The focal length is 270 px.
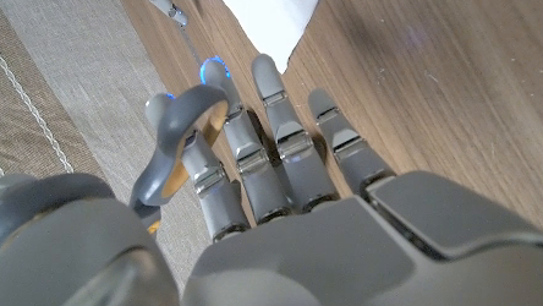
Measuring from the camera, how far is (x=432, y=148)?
21.6cm

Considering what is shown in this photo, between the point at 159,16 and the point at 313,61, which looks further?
the point at 159,16

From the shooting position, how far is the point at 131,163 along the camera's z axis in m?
0.614

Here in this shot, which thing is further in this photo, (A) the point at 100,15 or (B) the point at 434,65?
(A) the point at 100,15

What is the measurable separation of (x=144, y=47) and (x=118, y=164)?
0.293 meters

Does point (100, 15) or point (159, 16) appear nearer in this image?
point (159, 16)

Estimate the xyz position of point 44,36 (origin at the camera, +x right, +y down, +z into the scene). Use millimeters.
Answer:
(-541, -256, 587)

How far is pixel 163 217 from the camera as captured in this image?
2.047 ft

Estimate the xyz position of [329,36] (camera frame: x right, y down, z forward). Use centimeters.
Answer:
(4.9, -9.2, 24.0)

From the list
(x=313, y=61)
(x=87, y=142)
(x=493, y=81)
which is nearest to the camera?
(x=493, y=81)

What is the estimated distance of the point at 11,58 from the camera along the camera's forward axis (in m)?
0.549

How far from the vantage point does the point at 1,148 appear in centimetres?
50.8

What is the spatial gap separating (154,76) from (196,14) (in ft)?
1.137

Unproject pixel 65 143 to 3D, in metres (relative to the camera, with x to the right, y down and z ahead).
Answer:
(-0.461, -0.019, 0.560)

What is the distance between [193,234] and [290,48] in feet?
1.661

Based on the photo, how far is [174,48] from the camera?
20.75 inches

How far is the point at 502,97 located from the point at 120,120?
0.677m

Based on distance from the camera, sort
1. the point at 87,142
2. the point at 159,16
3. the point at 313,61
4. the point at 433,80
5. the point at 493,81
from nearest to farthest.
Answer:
the point at 493,81, the point at 433,80, the point at 313,61, the point at 159,16, the point at 87,142

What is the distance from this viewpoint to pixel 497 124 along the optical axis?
0.590 feet

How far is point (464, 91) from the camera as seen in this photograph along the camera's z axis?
0.185 metres

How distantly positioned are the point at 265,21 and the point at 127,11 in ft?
1.875

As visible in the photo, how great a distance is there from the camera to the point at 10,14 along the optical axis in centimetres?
56.3

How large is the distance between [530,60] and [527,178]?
0.065 meters
